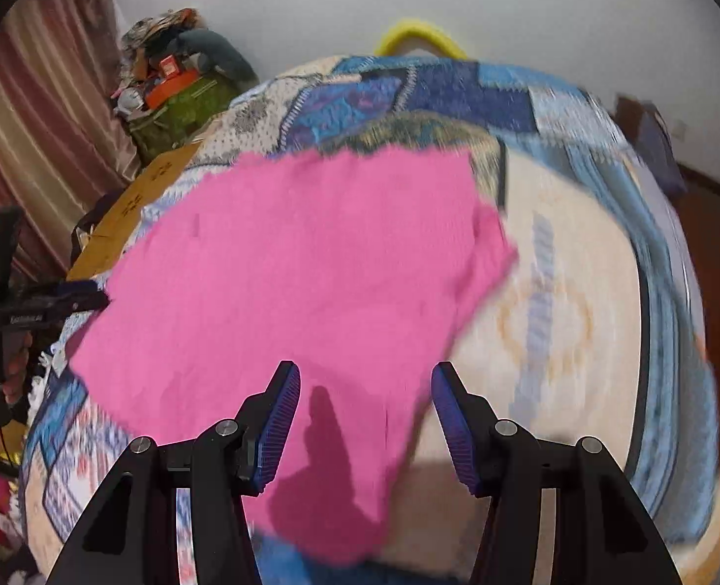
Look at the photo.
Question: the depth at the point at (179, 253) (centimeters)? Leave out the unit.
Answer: 21.8

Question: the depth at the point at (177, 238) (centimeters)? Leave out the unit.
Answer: 23.0

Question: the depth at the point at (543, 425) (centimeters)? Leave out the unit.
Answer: 11.3

